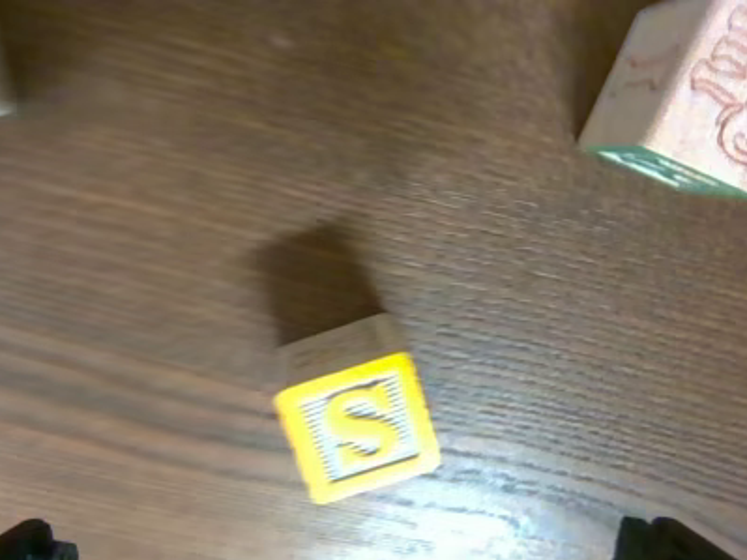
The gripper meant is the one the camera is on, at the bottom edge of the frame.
(1) Is the target, the W-sided cube @ column 725, row 68, left or right of where the fingers are?
Solution: Right
(2) Going 3 centimetres along the direction the fingers point: short of the W-sided cube @ column 725, row 68 still?
Solution: Yes
